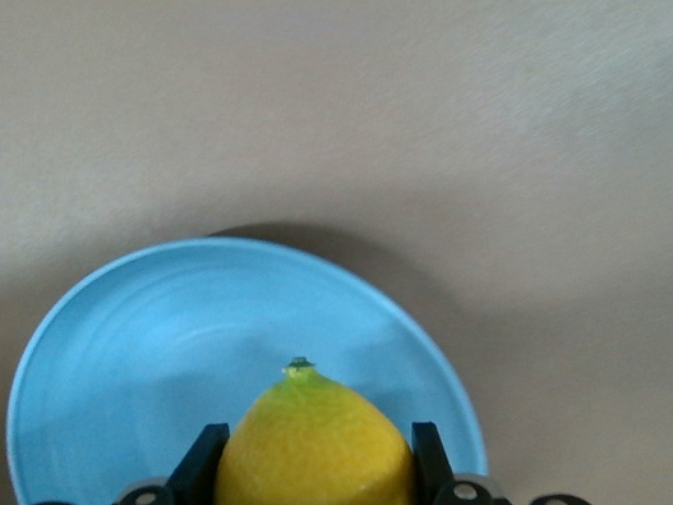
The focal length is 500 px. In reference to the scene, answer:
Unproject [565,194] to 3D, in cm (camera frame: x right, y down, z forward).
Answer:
(8.7, -2.2, 18.5)

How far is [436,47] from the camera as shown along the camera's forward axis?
0.184 m

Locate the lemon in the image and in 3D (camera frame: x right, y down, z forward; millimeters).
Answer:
(312,472), at (-6, 52, 115)

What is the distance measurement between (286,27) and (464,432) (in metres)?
0.170

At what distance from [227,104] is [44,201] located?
9.7cm

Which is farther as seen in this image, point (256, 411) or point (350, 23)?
point (350, 23)

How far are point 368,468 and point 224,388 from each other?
0.117m

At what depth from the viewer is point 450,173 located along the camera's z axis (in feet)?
0.629

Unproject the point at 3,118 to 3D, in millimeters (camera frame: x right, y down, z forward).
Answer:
(-146, -59, 220)

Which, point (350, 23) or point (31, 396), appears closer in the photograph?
point (350, 23)

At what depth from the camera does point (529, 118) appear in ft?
0.601

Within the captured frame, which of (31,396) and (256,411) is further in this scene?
(31,396)

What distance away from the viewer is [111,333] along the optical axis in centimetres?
21.7

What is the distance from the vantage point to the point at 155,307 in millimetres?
214

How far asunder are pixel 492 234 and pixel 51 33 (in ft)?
0.653

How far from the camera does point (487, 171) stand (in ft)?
0.620

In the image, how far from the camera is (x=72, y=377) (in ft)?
0.718

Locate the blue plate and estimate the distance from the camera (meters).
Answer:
[134, 349], 0.220 meters

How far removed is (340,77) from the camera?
0.631 ft
